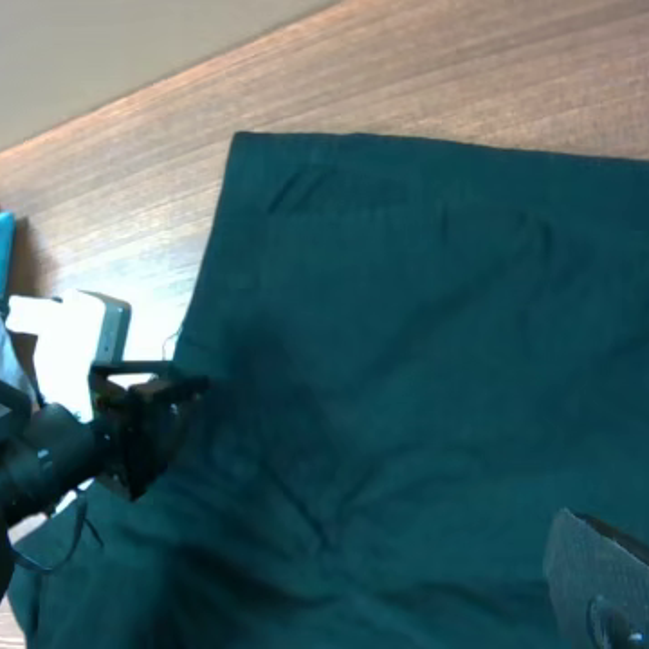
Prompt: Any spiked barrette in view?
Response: No

